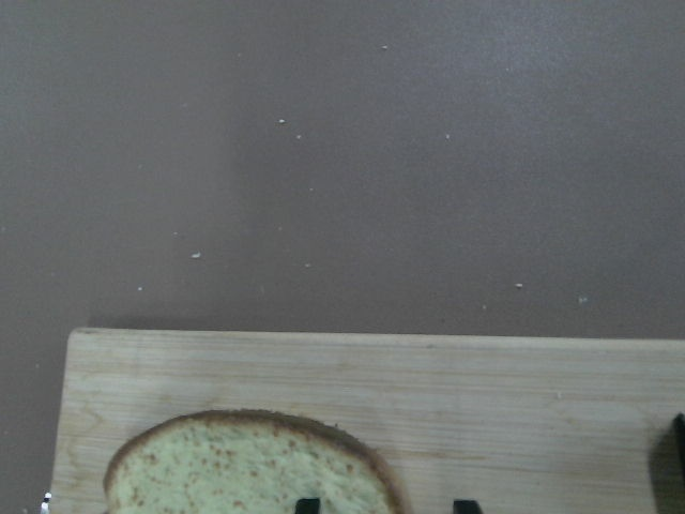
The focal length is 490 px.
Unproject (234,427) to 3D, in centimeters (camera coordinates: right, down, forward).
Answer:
(-3.6, 5.7, 16.3)

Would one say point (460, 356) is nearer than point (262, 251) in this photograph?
Yes

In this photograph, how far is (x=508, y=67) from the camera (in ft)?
0.677

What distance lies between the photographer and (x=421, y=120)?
210mm

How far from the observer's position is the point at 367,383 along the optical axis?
6.89 inches

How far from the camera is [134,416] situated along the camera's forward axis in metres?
0.189

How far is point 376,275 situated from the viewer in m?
0.200

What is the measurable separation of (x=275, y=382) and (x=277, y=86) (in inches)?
5.20

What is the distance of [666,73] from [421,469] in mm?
177

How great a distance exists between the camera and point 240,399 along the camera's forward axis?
0.182 metres

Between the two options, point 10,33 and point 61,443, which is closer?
point 61,443

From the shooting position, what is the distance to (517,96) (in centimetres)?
20.3

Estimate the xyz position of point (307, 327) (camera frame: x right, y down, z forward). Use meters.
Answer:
(-0.015, 0.029, 0.201)

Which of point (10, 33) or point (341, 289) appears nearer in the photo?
point (341, 289)

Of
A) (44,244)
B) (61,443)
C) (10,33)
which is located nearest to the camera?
(61,443)

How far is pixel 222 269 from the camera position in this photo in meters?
0.214

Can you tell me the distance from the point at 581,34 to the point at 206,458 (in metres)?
0.217

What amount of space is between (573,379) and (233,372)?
0.390ft

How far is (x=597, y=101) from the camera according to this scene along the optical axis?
197 mm

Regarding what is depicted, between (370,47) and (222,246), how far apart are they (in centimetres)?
11.0

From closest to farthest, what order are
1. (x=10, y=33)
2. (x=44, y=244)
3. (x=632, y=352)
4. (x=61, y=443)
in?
(x=632, y=352) → (x=61, y=443) → (x=44, y=244) → (x=10, y=33)

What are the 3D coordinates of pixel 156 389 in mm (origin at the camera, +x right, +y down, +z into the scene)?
(-71, 51, 189)

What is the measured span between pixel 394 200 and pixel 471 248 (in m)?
0.037
